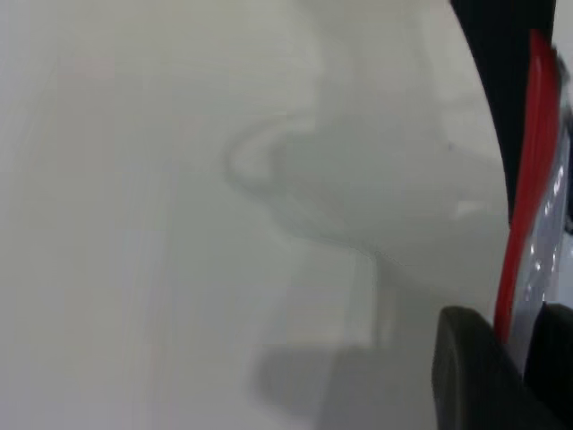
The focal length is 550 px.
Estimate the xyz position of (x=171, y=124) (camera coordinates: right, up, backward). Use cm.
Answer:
(-7.8, 6.2, -35.3)

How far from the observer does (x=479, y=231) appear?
315 mm

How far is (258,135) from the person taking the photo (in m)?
0.34

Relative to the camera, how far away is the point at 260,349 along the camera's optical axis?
30.4 centimetres

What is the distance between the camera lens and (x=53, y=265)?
1.086ft

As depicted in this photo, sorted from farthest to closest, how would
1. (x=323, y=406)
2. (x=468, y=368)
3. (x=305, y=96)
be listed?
1. (x=305, y=96)
2. (x=323, y=406)
3. (x=468, y=368)

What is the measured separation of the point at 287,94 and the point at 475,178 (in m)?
0.13

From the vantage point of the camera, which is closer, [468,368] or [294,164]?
[468,368]

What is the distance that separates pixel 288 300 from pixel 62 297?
5.25 inches

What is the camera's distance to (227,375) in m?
0.30

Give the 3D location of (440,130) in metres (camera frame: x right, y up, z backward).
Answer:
(0.090, 0.056, -0.336)

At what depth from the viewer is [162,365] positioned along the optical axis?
306mm

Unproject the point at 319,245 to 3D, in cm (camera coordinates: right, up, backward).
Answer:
(1.6, -1.4, -32.1)

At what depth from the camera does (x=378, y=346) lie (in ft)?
0.98

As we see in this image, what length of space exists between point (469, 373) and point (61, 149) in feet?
1.06

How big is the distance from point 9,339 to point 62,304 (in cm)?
3.5

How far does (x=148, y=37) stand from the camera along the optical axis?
14.74 inches

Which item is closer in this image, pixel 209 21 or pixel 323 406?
pixel 323 406

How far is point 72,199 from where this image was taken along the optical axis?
343 millimetres

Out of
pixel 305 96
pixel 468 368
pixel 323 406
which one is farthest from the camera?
pixel 305 96

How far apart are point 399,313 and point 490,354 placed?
20.3 cm

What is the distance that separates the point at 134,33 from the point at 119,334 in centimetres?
20.2
